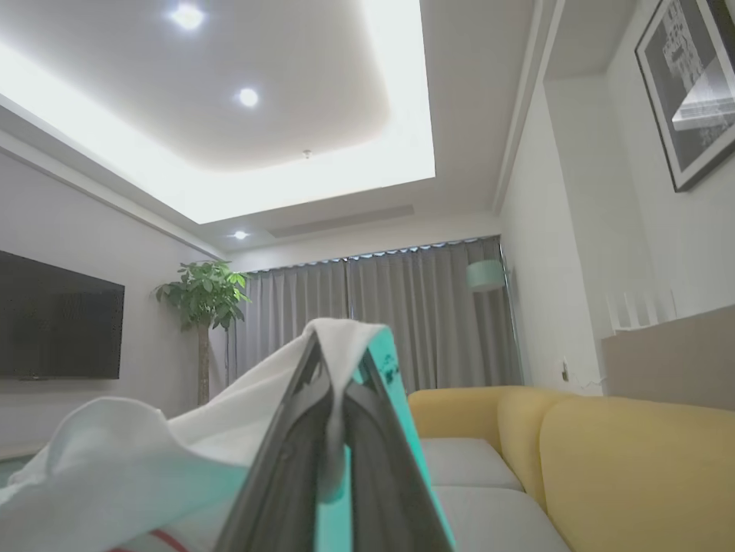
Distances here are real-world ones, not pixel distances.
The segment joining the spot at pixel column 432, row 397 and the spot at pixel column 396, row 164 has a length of 1.8 m.
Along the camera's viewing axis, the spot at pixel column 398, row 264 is 3.9 m out.
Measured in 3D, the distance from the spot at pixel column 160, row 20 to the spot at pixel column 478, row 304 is 3.1 m.
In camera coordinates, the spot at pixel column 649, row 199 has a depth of 1.6 m.
